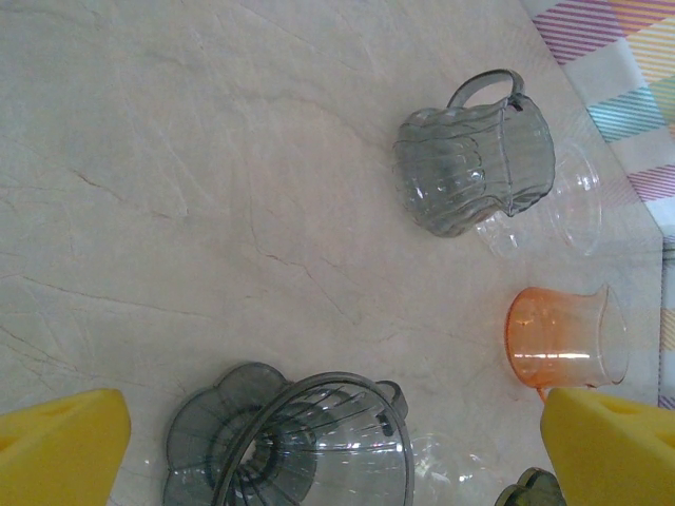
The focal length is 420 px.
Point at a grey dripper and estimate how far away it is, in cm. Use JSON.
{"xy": [290, 443], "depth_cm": 22.7}
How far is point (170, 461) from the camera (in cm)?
20.4
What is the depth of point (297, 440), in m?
0.224
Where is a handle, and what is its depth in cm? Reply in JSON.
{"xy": [493, 77], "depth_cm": 33.7}
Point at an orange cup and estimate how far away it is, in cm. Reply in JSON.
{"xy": [559, 337], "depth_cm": 38.1}
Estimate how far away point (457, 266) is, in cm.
38.0
